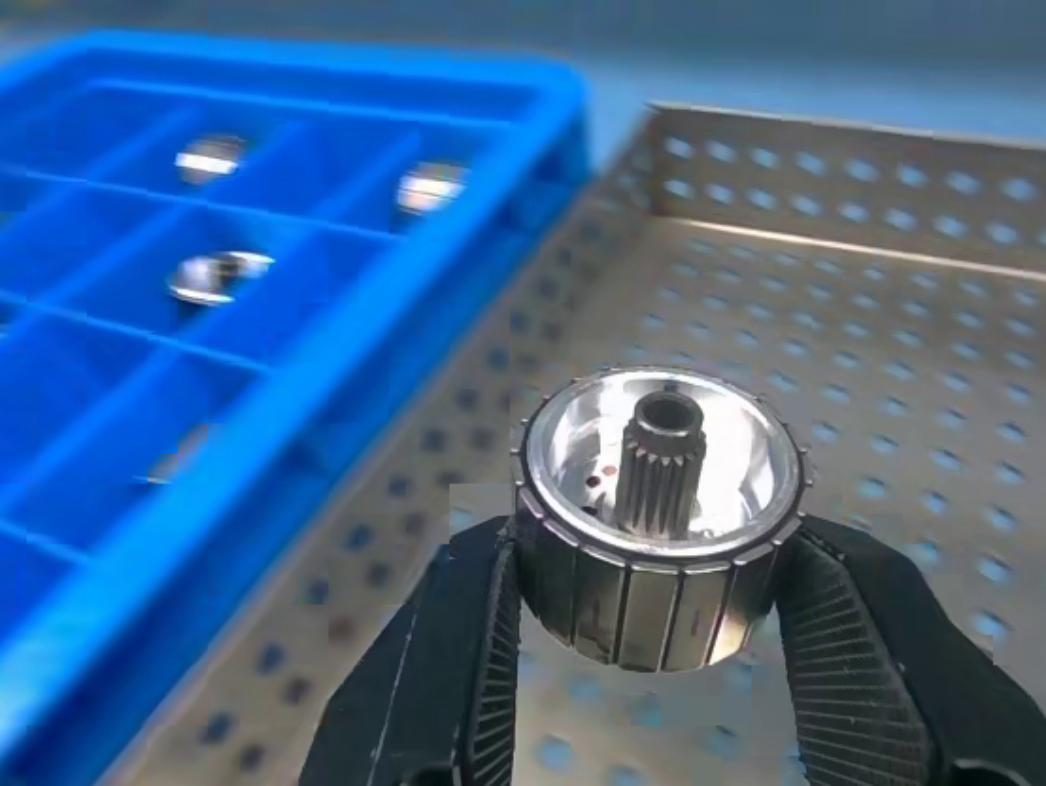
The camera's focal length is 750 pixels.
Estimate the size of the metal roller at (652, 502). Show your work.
True size ≈ 3.9 cm
Edge pixels: (613, 663), (685, 372)
Size in the image = √((685 - 613)² + (663 - 372)²) = 300 px
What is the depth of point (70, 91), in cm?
30.9
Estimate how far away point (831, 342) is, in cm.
23.1
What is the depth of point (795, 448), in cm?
9.3
